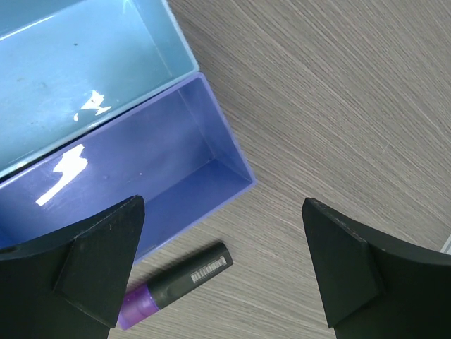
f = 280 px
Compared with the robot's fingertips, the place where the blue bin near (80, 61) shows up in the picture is higher.
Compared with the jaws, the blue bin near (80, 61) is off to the left.
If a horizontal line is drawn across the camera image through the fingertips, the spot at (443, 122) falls above it.
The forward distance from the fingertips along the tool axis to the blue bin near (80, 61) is 9.2 centimetres.
